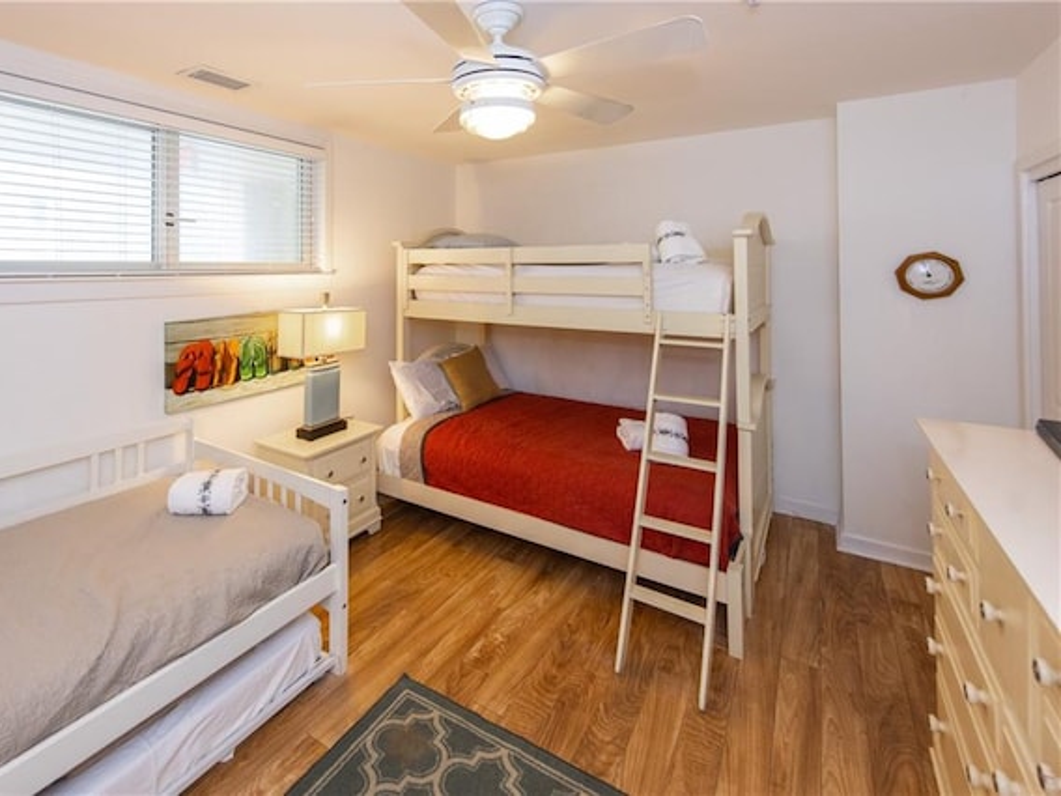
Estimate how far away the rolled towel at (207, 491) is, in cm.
220.7
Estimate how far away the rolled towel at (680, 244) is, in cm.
275.4
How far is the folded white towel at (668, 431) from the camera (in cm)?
279.9
